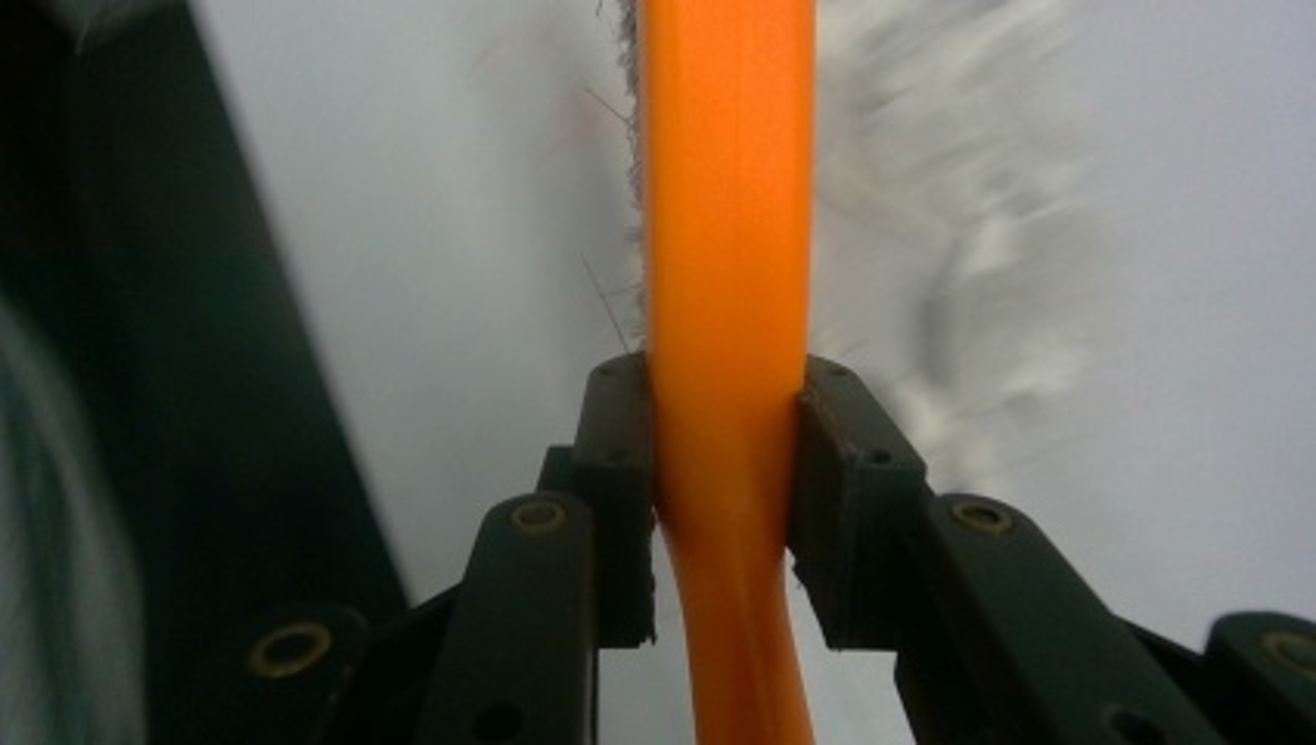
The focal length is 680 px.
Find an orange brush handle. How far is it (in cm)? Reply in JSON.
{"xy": [724, 48], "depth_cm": 8.1}
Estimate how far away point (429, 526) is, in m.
0.206
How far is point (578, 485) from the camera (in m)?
0.077
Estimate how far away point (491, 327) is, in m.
0.212
